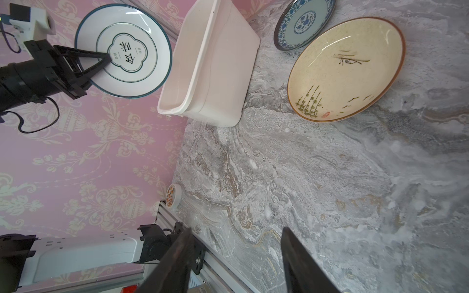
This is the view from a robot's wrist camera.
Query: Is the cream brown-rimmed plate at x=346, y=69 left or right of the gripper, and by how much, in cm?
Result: right: 20.2
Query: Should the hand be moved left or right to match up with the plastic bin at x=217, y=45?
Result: left
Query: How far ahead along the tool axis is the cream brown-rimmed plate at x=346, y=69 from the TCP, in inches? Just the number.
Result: 10.5
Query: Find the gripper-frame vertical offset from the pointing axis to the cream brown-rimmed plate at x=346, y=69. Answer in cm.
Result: up: 6.7
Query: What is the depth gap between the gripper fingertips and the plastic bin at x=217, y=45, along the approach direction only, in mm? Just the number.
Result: 392
